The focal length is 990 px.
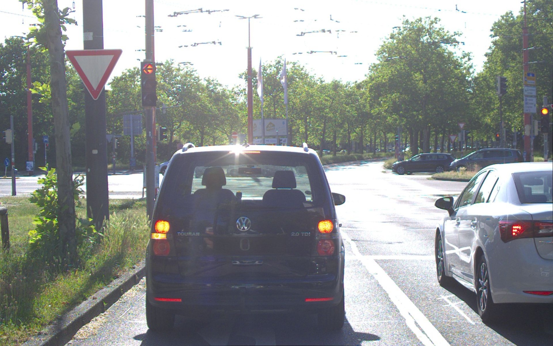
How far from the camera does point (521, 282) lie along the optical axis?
8.28m

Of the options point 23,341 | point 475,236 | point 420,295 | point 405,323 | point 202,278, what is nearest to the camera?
point 23,341

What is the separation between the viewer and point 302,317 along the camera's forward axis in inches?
330

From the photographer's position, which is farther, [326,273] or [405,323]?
[405,323]

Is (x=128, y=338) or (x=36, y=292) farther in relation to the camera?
(x=36, y=292)

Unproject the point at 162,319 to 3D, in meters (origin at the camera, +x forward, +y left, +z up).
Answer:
(8.24, 0.93, -1.24)

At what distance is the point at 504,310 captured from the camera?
8738mm

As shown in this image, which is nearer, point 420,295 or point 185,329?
point 185,329

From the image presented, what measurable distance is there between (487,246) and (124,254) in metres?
5.72

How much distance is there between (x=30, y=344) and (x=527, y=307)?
13.3 ft

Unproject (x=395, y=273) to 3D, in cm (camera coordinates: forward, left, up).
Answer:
(1297, -158, -135)

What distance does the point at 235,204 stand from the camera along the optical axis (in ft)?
32.0

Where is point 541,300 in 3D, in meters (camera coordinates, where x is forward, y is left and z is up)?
(8.16, -2.20, -1.08)

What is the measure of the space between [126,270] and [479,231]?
436 cm

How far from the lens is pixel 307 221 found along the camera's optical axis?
7992mm

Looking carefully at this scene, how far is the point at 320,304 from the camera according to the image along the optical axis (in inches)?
315

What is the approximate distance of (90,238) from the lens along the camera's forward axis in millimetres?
12784

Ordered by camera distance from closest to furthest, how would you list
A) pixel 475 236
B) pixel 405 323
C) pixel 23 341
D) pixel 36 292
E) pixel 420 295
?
pixel 23 341, pixel 405 323, pixel 36 292, pixel 475 236, pixel 420 295

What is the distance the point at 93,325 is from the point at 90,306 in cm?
64

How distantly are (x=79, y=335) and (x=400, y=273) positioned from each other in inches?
229

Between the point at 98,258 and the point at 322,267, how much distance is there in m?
5.52

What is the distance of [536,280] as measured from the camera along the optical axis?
8.17 meters

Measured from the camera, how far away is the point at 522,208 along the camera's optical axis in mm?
8622
